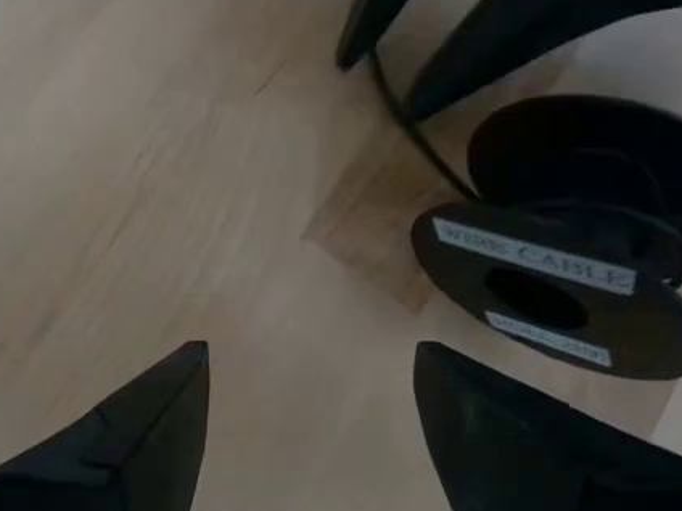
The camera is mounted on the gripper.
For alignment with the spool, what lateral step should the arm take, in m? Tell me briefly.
Roughly 0.075m right.
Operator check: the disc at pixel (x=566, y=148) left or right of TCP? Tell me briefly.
right
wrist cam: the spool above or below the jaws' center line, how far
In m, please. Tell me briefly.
0.032m up in the tool frame.
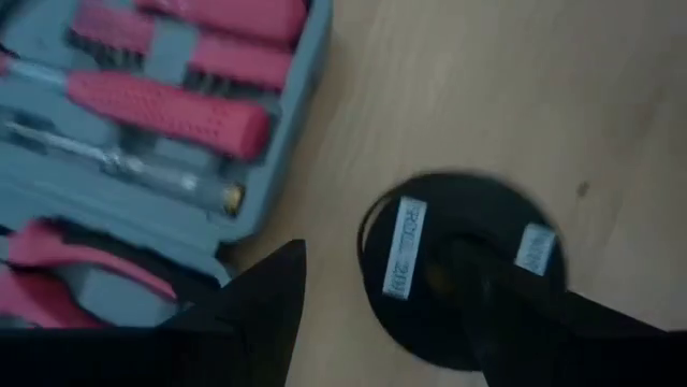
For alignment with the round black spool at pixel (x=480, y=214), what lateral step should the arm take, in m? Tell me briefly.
Roughly 0.041m right.
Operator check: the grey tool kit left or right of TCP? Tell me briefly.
left
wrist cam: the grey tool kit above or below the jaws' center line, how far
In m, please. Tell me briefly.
0.043m up in the tool frame.
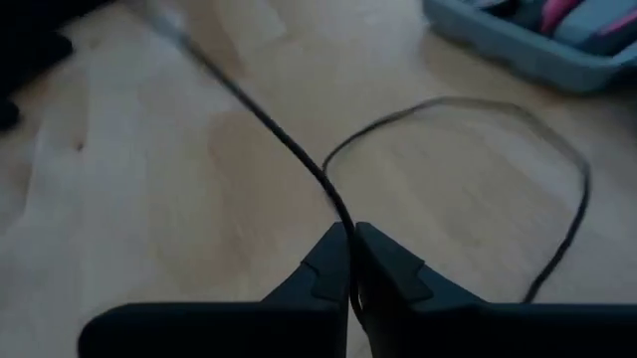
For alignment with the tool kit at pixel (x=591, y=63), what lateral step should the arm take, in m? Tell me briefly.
Roughly 0.104m right.
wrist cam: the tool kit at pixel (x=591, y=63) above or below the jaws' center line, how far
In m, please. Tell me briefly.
0.055m up in the tool frame.
